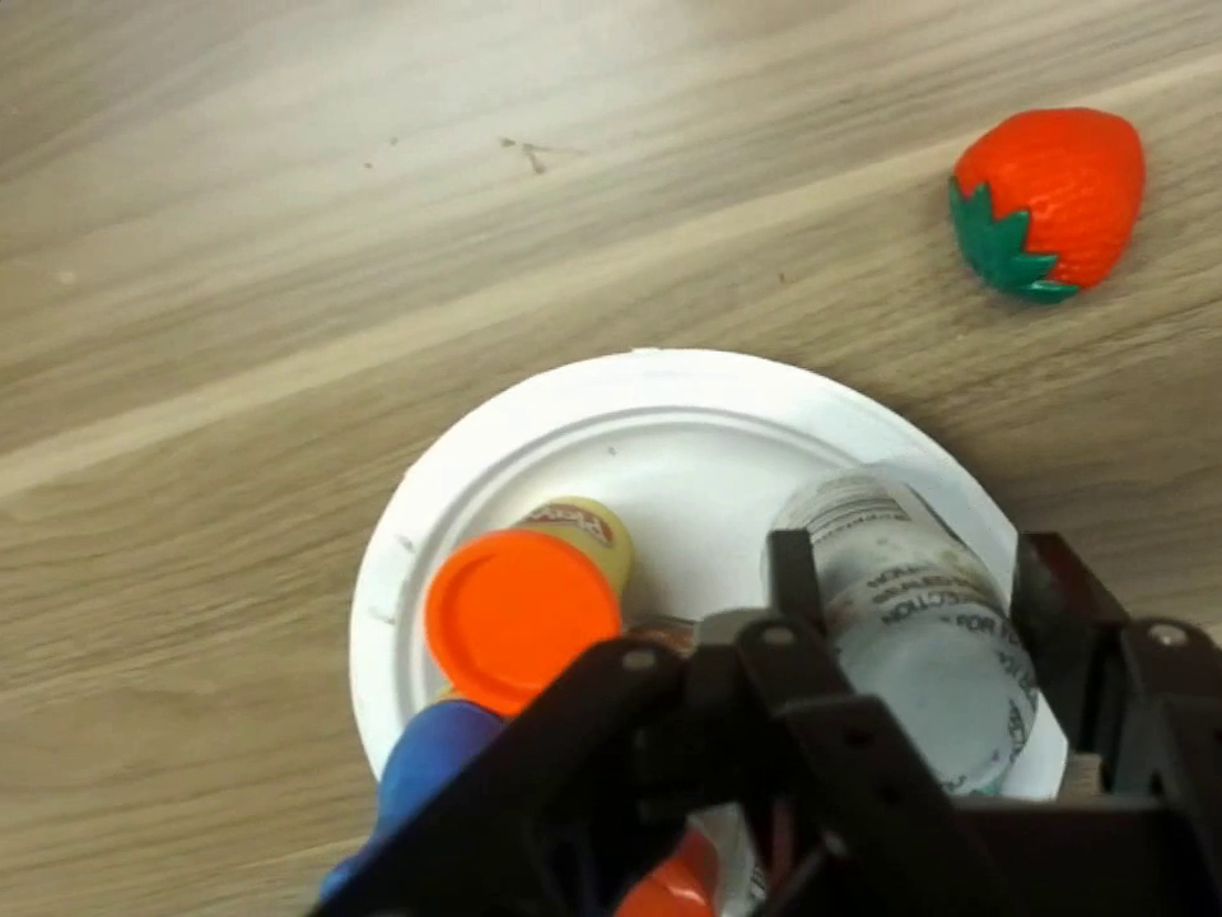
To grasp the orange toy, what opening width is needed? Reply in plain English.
1.7in or so.
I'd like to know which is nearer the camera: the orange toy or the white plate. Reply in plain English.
It's the orange toy.
